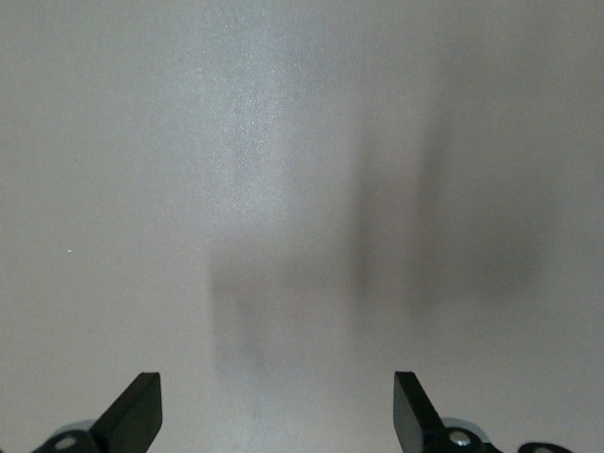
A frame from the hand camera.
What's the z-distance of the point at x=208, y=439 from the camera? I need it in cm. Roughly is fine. 23 cm.
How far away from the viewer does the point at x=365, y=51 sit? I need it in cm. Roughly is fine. 18 cm.
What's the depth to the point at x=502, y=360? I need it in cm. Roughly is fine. 21 cm.
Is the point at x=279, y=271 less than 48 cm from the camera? Yes.
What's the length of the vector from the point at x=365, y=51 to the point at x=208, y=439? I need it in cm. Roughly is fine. 23 cm.
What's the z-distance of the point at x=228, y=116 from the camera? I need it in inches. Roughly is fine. 8 in.
